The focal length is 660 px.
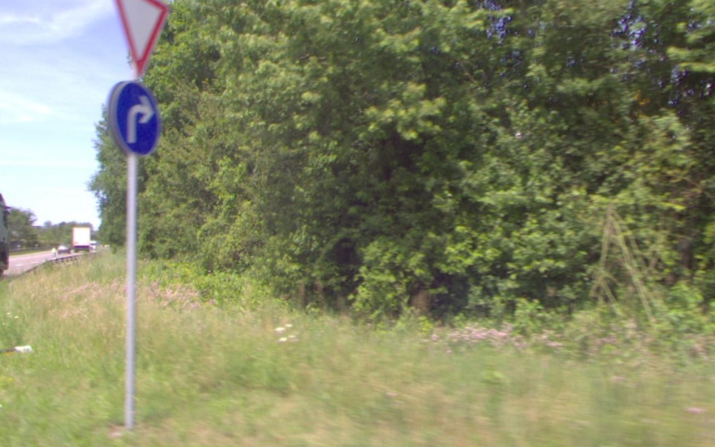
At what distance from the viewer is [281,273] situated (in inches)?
611

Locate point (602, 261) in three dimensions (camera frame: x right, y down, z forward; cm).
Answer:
(407, 61, 1128)

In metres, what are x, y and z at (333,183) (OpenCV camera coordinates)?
(-0.47, -0.73, 12.79)

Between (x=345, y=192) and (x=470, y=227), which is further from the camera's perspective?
(x=345, y=192)

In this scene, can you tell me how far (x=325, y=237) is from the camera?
43.5 feet

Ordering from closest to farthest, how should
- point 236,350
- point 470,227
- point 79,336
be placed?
point 236,350
point 79,336
point 470,227

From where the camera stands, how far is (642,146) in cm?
1174

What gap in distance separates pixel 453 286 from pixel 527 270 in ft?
5.39

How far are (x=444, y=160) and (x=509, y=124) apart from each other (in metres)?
1.50

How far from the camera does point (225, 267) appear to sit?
18752 mm

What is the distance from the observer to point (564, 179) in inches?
454

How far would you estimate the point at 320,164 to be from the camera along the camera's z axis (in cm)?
1324

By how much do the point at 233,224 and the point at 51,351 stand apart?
35.0 feet

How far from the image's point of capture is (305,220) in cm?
1359

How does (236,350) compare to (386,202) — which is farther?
(386,202)

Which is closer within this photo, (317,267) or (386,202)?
(386,202)

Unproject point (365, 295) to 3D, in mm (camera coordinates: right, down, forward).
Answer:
(141, 1234, 11805)

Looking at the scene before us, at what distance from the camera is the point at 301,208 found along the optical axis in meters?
14.2

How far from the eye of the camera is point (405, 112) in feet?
34.7

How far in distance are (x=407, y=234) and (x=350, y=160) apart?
1.79 m

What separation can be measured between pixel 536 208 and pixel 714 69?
3154 millimetres

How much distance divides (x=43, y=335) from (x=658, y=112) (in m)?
10.5

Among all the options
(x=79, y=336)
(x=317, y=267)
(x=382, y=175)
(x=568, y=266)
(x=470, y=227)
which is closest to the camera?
(x=79, y=336)
